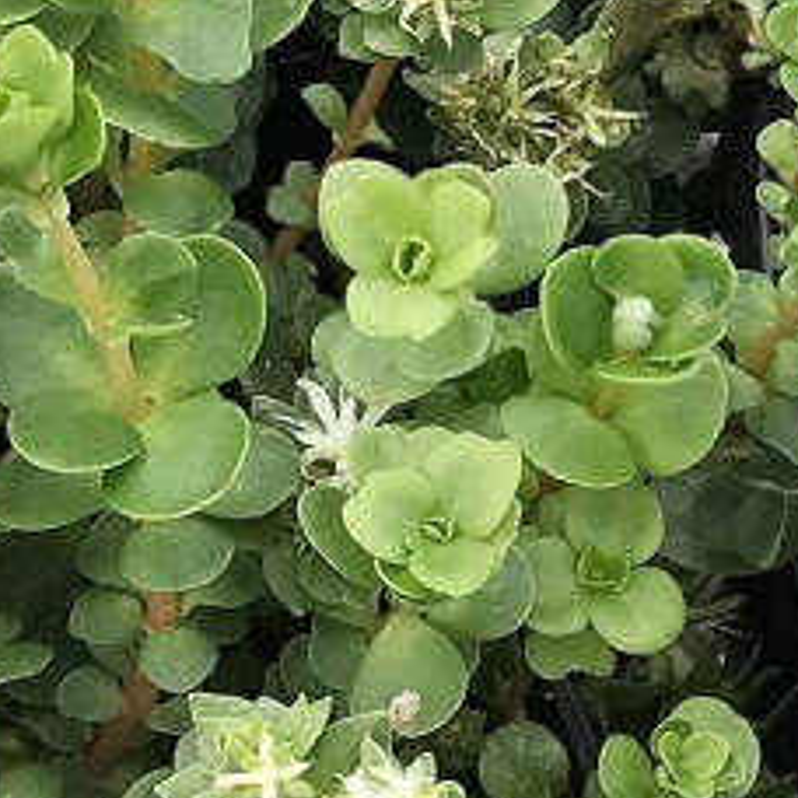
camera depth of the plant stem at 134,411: 14.6 inches
